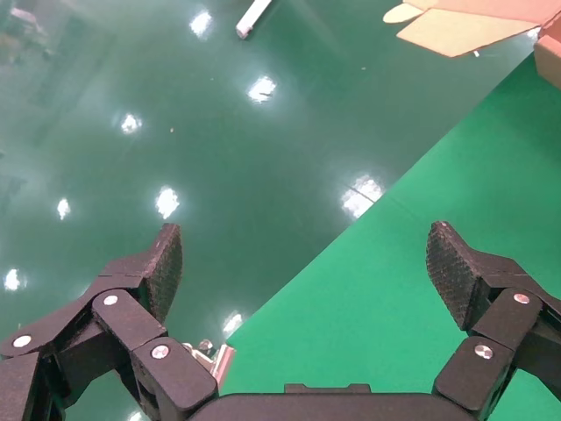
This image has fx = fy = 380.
Is the spot at [67, 143] more remote from the camera than the spot at [466, 353]? yes
Find the real distance, not the image one, between the spot at [13, 235] and the spot at [67, 143]. In inches, please. Round it. 11 inches
Find the depth of the spot at [222, 327]. In inches, please. Round it. 18 inches
Tell me the distance from the viewpoint to the spot at [405, 325]. In inches, please. Round it. 12 inches
Looking at this photo, what's the depth of the spot at [455, 364], in inches? Round it. 3 inches
Work out whether the spot at [526, 287] or the spot at [13, 235] is the more distant one. the spot at [13, 235]
What's the as-the-crow-flies distance from the spot at [455, 364] to the spot at [222, 327], in inches? Round it. 16 inches
